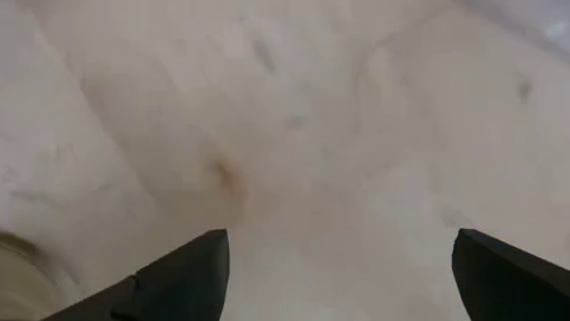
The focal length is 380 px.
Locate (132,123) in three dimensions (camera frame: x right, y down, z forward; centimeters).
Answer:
(-5.2, -1.2, 13.2)

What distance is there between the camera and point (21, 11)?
0.125 meters

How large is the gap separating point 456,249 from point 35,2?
0.482ft

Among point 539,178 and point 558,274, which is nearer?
point 558,274

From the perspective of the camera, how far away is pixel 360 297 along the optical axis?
0.151 m

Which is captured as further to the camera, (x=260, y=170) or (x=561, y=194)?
(x=561, y=194)

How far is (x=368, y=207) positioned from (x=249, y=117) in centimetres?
5.8

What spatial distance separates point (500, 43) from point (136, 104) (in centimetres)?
14.6

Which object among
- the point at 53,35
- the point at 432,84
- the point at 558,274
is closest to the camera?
the point at 558,274

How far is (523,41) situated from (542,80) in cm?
1.9

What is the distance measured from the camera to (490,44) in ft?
0.511

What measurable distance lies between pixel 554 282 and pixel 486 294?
1.9cm

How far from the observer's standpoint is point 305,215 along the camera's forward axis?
0.475 ft

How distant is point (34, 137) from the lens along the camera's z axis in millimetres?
127

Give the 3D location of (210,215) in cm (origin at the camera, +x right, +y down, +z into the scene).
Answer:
(-2.7, 2.0, 13.8)

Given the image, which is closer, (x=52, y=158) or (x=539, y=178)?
(x=52, y=158)

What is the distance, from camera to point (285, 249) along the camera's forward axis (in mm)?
144

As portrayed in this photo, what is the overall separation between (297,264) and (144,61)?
91mm

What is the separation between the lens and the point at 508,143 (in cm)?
16.0

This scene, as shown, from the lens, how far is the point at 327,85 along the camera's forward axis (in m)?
0.144

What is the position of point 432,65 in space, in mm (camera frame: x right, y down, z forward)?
(59, -38, 152)

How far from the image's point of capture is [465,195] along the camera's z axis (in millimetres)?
158

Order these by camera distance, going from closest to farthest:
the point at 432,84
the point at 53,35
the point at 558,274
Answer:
1. the point at 558,274
2. the point at 53,35
3. the point at 432,84
